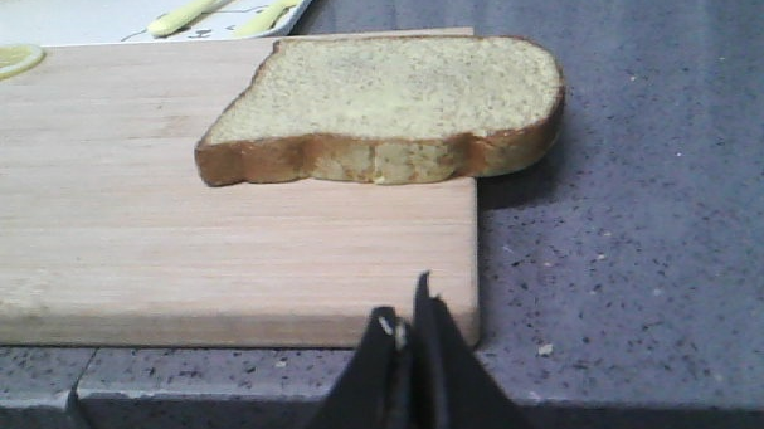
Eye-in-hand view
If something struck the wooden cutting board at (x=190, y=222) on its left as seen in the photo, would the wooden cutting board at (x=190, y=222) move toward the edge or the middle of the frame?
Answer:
the middle
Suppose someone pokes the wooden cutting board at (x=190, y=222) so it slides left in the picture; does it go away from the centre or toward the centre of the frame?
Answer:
away from the centre
